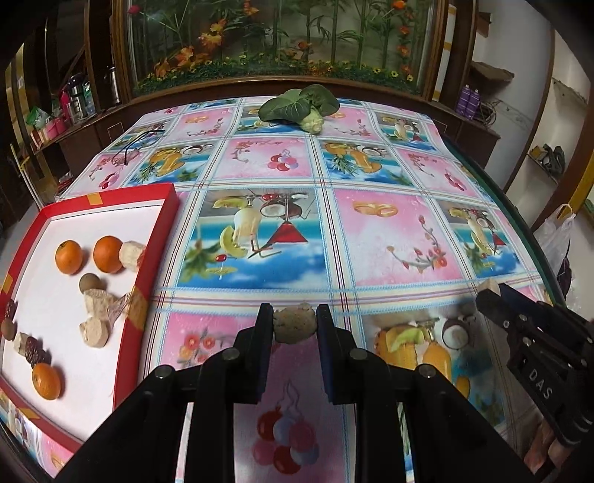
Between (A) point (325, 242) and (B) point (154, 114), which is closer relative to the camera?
(A) point (325, 242)

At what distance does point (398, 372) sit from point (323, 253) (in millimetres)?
135

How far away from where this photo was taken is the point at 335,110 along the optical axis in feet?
1.22

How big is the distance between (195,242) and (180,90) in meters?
1.20

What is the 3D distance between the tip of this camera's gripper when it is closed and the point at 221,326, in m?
0.06

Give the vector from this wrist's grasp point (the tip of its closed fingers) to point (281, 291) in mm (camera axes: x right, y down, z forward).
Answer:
(-9, -4, 41)

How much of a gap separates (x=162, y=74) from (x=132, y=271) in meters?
1.36

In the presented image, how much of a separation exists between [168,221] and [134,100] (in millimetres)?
1352

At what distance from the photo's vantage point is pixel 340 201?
0.797ft

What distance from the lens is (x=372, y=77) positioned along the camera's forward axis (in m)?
0.95

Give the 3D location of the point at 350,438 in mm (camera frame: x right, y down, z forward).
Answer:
(35, 116, 104)

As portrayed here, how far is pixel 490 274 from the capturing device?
18.8 centimetres

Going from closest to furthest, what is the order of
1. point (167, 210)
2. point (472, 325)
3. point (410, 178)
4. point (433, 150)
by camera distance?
point (472, 325), point (167, 210), point (410, 178), point (433, 150)

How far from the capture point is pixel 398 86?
0.96m

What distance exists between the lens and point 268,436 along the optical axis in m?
0.10

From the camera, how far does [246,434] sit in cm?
10.4

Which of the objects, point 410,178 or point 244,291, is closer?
point 244,291

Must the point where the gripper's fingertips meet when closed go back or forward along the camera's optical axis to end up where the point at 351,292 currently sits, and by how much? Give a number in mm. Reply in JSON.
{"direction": "forward", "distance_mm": 43}

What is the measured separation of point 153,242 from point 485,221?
1.337 ft

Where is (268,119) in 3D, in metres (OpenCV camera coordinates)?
(-0.049, -0.252, 0.386)

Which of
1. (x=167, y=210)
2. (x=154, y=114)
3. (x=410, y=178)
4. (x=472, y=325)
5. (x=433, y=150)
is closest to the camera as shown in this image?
(x=472, y=325)

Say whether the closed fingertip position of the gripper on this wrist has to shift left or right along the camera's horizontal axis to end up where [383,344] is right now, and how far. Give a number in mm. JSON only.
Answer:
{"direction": "right", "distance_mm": 64}

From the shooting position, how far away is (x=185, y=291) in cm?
16.6

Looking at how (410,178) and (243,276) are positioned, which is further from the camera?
(410,178)

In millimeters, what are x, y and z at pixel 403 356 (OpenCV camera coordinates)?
(79, 76, 140)

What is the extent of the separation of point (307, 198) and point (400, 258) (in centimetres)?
11.5

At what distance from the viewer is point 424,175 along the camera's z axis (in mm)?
304
